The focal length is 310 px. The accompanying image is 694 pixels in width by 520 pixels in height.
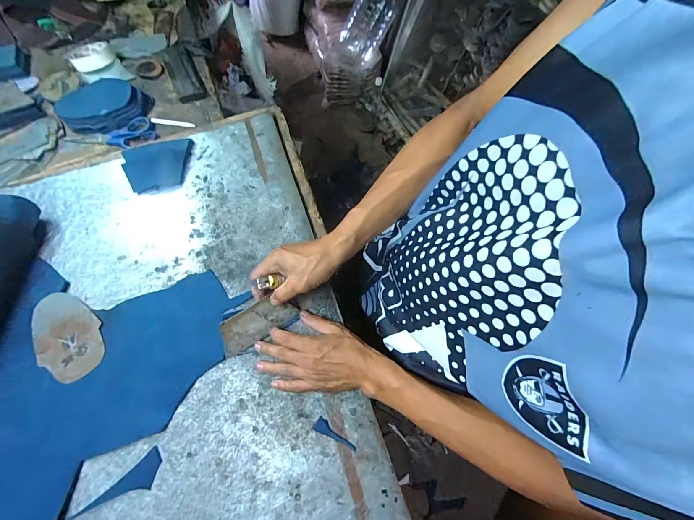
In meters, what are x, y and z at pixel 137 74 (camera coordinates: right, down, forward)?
(-0.444, -0.393, 0.662)

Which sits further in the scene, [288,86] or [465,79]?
[288,86]

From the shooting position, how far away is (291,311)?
0.47 m

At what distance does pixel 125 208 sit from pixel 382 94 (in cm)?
152.2

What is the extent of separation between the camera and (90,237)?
515mm

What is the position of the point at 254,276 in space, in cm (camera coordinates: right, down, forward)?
(-12.3, 2.2, 41.8)

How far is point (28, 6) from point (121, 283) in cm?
75.4

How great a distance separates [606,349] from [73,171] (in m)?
0.77

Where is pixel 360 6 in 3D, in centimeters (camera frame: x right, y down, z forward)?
(6.2, -116.8, 144.0)

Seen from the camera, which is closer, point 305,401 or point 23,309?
point 305,401

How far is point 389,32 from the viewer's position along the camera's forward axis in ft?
5.11

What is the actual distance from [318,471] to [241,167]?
489 millimetres

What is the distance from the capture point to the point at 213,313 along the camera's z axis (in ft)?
1.56

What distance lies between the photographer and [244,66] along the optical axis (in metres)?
1.01

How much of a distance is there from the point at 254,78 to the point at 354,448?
42.86 inches

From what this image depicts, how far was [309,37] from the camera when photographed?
6.007 ft

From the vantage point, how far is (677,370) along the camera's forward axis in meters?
0.15

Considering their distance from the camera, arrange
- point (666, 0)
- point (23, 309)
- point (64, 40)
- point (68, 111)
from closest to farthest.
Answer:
point (666, 0)
point (23, 309)
point (68, 111)
point (64, 40)

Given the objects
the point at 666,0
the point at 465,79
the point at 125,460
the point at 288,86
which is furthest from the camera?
the point at 288,86

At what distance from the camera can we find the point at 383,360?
40.8 cm

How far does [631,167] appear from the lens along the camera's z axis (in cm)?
16.2

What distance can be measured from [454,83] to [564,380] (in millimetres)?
1739

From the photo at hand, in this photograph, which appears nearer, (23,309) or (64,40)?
(23,309)
